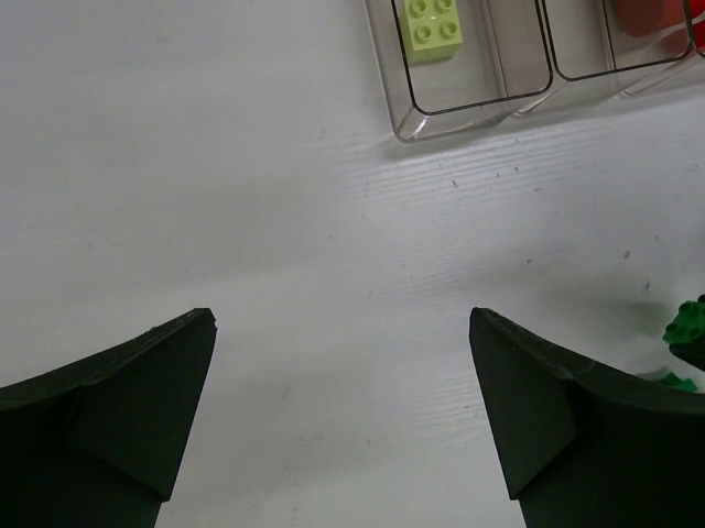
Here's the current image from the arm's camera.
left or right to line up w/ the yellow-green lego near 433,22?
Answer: right
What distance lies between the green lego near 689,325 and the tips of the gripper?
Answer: about 25 cm
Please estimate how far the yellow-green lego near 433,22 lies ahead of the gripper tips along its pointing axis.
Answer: about 20 cm
